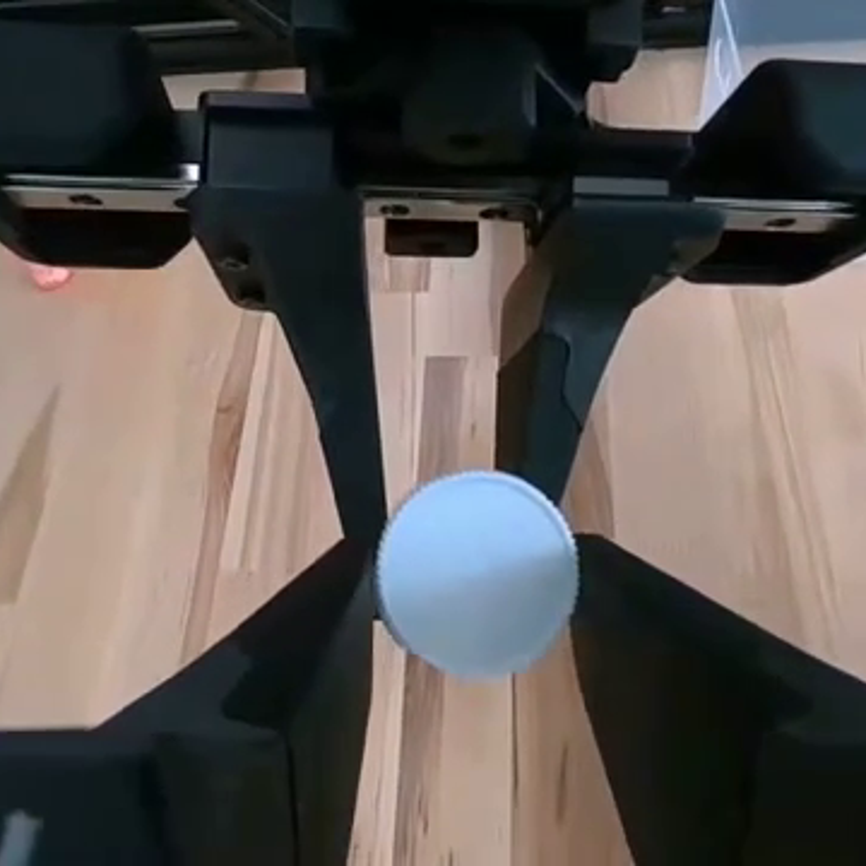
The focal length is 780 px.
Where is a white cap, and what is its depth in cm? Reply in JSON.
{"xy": [475, 554], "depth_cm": 9.6}
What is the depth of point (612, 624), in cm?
8.6
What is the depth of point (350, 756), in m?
0.084
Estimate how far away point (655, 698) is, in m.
0.075
